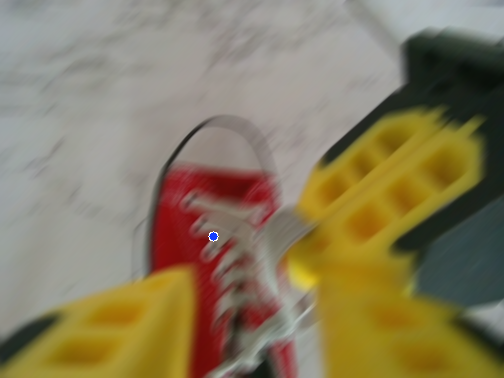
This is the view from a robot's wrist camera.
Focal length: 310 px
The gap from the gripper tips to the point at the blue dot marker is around eight centimetres.
